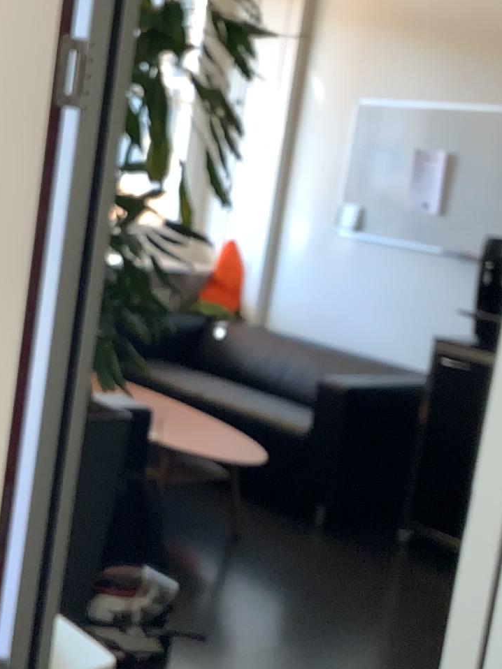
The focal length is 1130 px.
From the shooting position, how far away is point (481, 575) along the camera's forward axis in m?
1.33

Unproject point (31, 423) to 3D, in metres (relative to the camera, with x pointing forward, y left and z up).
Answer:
(2.04, 0.40, -0.16)

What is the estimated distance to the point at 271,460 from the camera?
4830mm

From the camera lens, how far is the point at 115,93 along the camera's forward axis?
6.70 ft

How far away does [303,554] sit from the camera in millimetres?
4452

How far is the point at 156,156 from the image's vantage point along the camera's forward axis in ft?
8.94

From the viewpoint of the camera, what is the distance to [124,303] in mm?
2914

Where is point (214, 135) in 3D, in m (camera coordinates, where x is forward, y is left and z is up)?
(2.96, 0.10, 0.52)

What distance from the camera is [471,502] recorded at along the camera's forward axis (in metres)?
1.33

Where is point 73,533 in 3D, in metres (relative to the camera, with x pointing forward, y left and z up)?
(3.05, 0.48, -0.54)

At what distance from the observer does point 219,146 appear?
2.97 metres

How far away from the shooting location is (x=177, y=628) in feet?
11.5
